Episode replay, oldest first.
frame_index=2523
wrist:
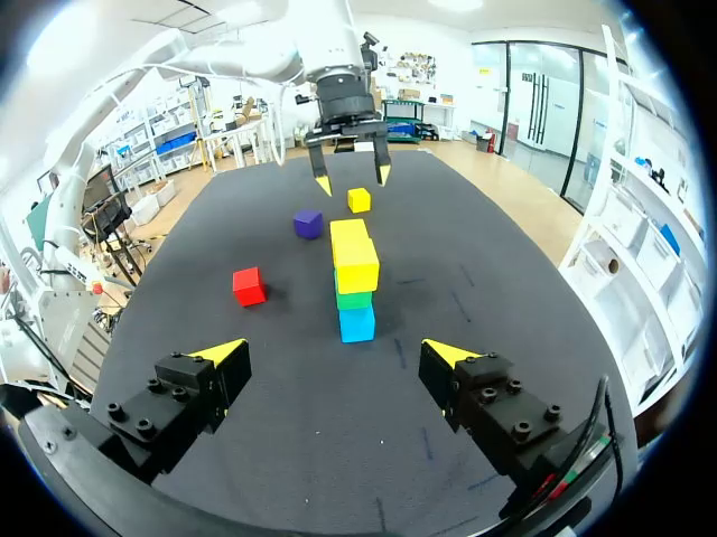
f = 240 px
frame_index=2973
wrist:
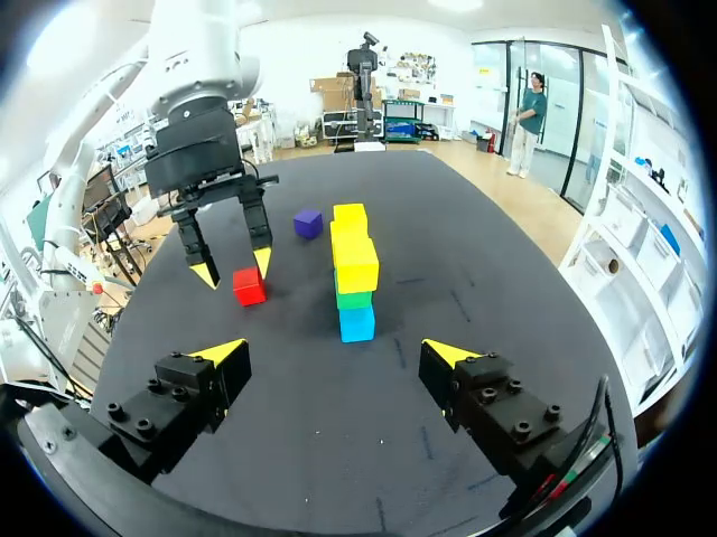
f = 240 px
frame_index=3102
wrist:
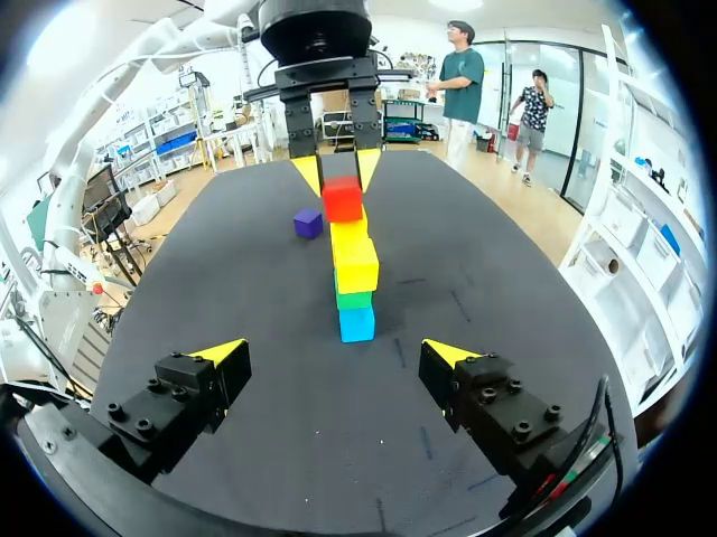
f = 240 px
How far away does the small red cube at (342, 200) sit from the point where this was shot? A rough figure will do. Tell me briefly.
Its depth is about 19 cm.
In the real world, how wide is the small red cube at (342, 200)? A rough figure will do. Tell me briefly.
That'd be about 3 cm.
